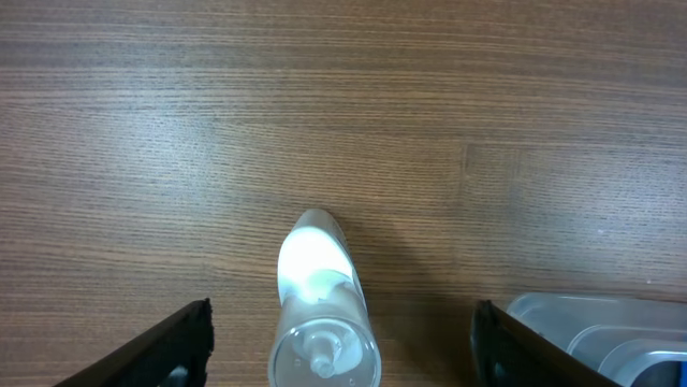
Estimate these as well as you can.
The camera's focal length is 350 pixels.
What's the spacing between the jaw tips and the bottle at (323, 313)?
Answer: About 0.6cm.
